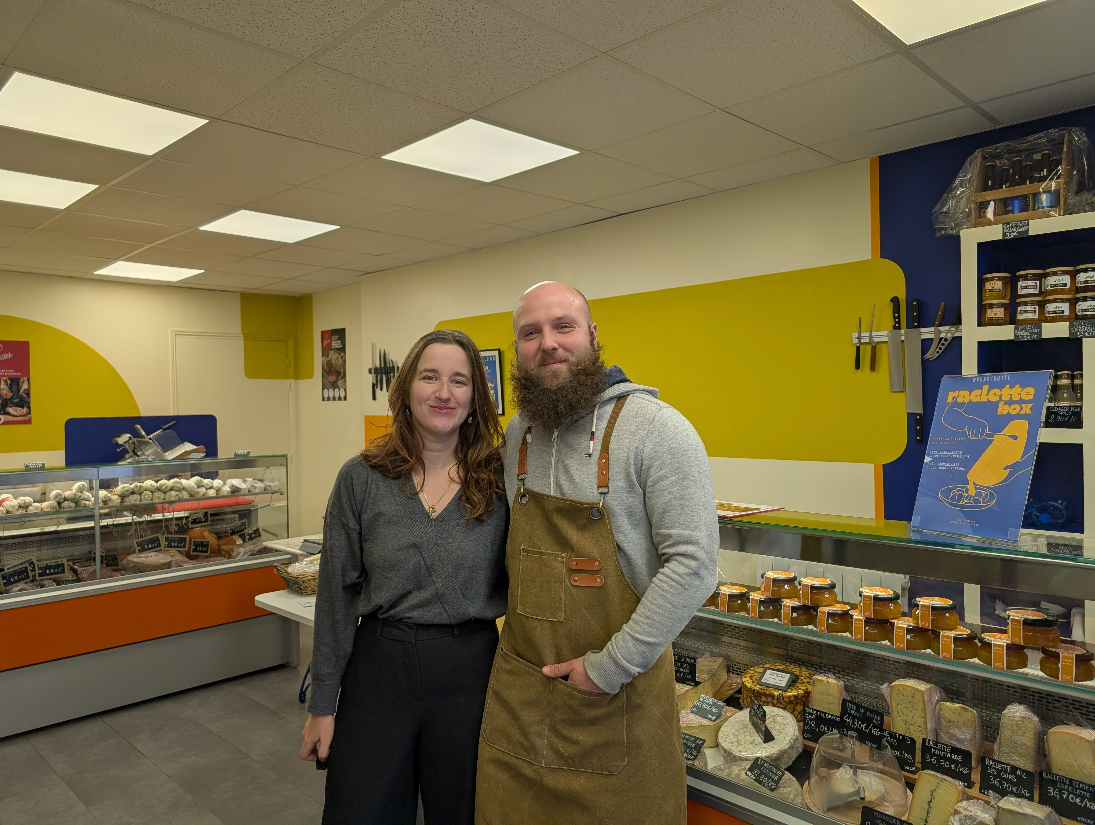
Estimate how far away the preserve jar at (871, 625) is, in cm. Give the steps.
Endpoints: (851, 625), (891, 625)
Real size ~ 7.8 cm
Apparent size = 891 - 851 = 40 px
Focal length ~ 760 px
Distance from the camera = focal length * real size / apparent size = 760 * 7.8 / 40 = 148.2 cm
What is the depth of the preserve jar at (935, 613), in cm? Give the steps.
Endpoints: (911, 615), (959, 615)
Real size ~ 8.9 cm
Apparent size = 959 - 911 = 48 px
Distance from the camera = focal length * real size / apparent size = 760 * 8.9 / 48 = 140.9 cm
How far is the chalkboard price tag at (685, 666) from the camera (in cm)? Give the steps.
Endpoints: (685, 653), (686, 684)
Real size ~ 7.9 cm
Apparent size = sqrt((686 - 685)**2 + (684 - 653)**2) = 31 px
Distance from the camera = focal length * real size / apparent size = 760 * 7.9 / 31 = 193.7 cm
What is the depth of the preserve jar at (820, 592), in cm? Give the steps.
Endpoints: (800, 594), (836, 594)
Real size ~ 7.5 cm
Apparent size = 836 - 800 = 36 px
Distance from the camera = focal length * real size / apparent size = 760 * 7.5 / 36 = 158.3 cm
